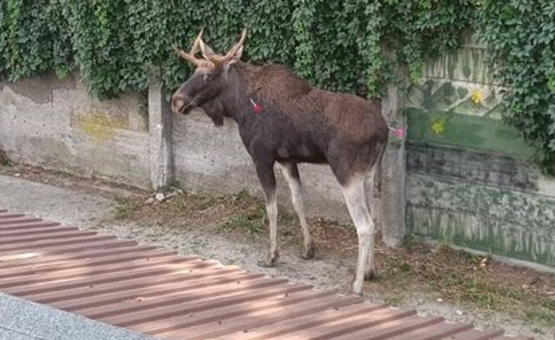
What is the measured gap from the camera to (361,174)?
912 cm

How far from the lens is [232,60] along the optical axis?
10.1 metres

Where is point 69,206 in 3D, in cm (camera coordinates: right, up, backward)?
(-252, -44, -1269)

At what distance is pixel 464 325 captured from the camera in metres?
6.28

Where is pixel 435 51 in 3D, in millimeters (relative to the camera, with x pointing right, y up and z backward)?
(1506, 1134, -9845)

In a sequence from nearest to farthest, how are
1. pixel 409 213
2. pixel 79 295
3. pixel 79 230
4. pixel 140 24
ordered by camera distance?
1. pixel 79 295
2. pixel 79 230
3. pixel 409 213
4. pixel 140 24

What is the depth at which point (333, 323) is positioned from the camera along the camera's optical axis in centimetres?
584

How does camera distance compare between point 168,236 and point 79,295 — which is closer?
point 79,295

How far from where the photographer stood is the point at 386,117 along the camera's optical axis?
10.3 meters

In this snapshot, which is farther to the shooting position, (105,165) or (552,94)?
(105,165)

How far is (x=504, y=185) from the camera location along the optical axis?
9.63m

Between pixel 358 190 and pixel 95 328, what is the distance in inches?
173

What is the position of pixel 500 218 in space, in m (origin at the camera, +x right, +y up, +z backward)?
(2.10, -0.46, -9.71)

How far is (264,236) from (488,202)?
8.39ft

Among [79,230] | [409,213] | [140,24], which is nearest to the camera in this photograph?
[79,230]

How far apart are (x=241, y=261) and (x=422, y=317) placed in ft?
13.6

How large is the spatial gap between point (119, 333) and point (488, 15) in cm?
537

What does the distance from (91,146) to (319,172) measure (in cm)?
381

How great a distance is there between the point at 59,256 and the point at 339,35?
430 centimetres

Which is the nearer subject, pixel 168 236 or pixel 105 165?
pixel 168 236

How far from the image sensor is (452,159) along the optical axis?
32.8ft

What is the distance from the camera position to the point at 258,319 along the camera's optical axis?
5.75m

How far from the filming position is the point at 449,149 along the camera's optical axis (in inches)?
393
